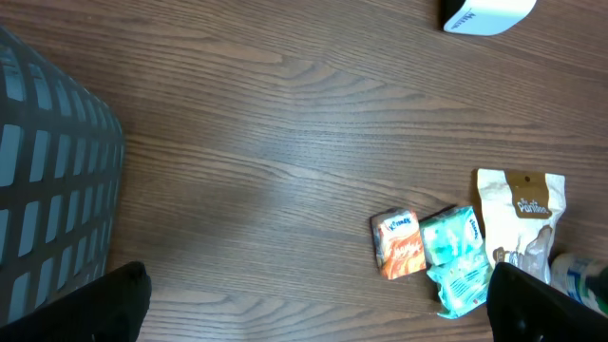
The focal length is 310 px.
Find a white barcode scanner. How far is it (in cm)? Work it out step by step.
Pixel: (473, 17)
Edge pixels: (444, 18), (523, 18)
Apparent size = 523 - 444 = 79 px
True size ≈ 9.2 cm
Depth = focal length * true size / apparent size = 310 * 9.2 / 79 = 36.1 cm
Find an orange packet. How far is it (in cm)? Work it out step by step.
Pixel: (397, 240)
Edge pixels: (391, 210), (403, 275)
Apparent size = sqrt((403 - 391)^2 + (275 - 210)^2) = 66 px
True size ≈ 7.8 cm
Depth = focal length * true size / apparent size = 310 * 7.8 / 66 = 36.6 cm
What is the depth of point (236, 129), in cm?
35.0
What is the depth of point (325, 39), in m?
0.369
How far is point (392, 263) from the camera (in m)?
0.364
